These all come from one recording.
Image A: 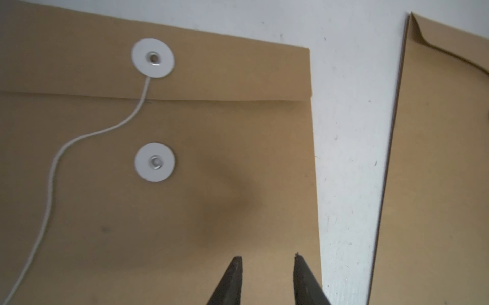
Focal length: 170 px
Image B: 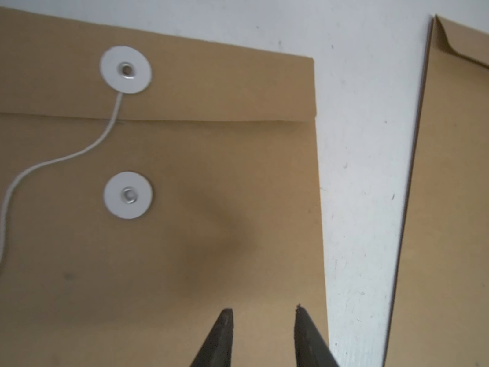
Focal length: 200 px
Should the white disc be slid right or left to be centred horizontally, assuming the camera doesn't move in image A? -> right
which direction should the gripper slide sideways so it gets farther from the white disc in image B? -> right
